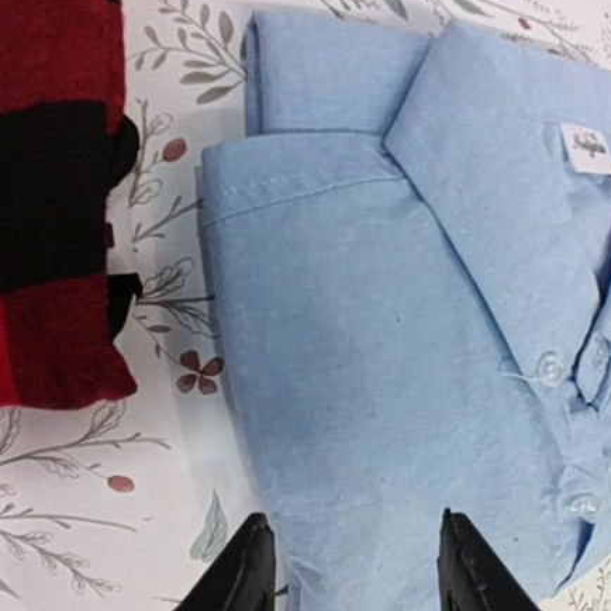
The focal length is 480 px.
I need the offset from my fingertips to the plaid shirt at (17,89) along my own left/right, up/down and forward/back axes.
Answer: Left 7.3 cm, up 9.2 cm and forward 2.7 cm.
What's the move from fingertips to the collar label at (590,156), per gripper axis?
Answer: Right 8.8 cm, up 6.3 cm and forward 10.6 cm.
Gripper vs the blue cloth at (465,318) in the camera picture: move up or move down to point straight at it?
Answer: Up.
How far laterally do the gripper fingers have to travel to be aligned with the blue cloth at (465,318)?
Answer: Right 3.1 cm.
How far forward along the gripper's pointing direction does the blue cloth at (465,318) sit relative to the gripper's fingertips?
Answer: About 5.8 cm.
